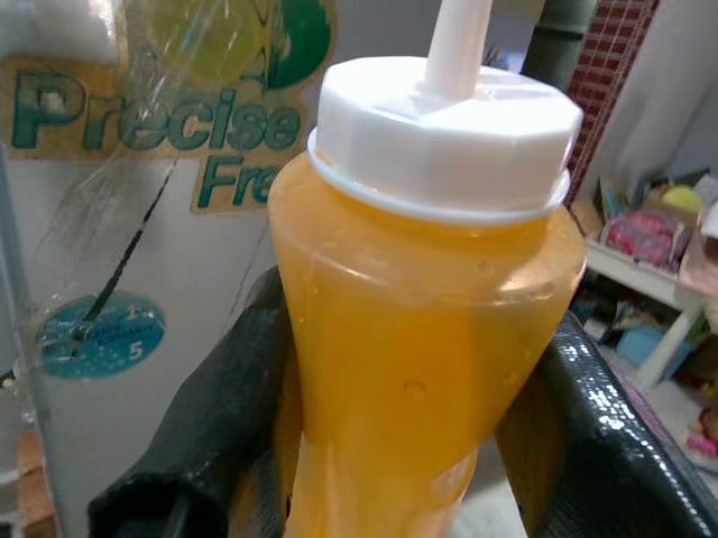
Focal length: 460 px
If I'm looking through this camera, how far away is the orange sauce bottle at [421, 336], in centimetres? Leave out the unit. 5.6
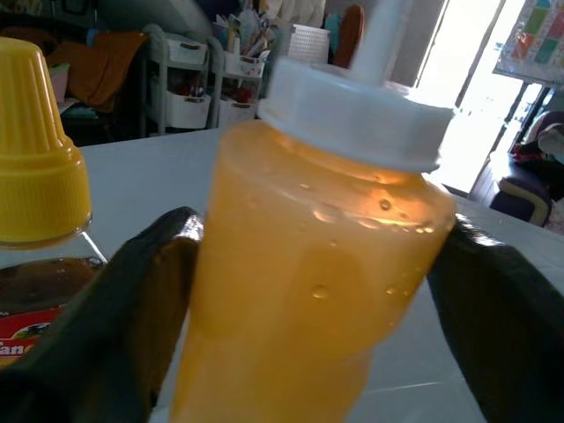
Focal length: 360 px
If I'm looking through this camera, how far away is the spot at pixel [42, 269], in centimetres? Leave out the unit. 11.1
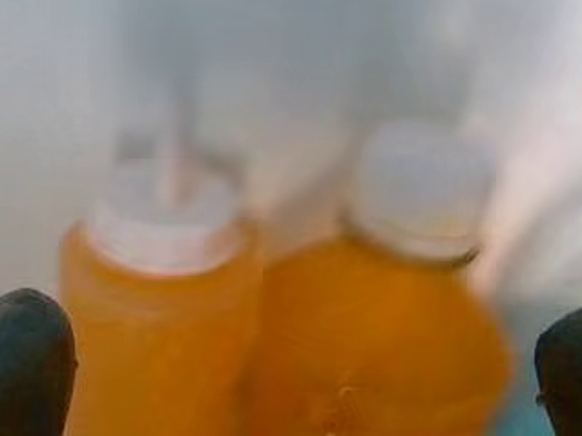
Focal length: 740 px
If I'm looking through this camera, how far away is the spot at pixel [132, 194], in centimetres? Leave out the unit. 18.2
